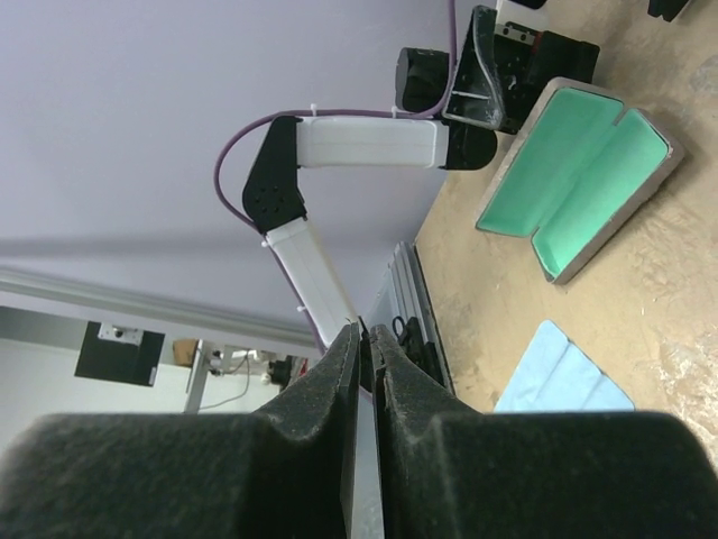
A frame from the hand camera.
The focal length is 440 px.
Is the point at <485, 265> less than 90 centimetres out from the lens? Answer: Yep.
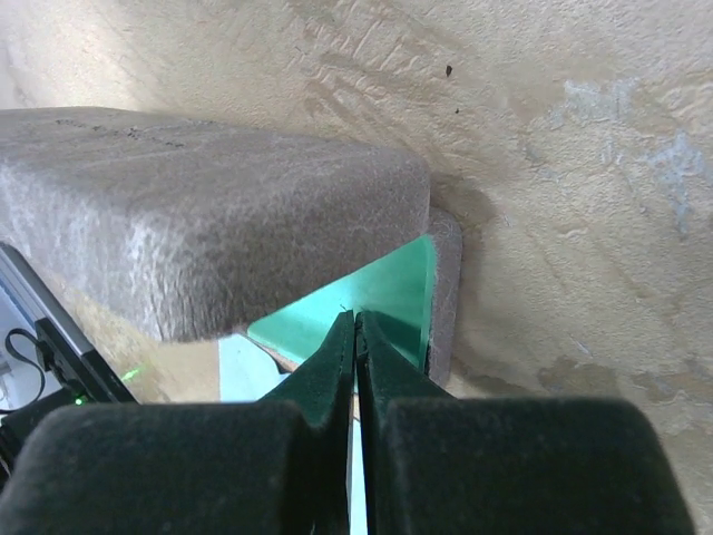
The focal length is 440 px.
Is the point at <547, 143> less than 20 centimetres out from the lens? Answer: Yep.
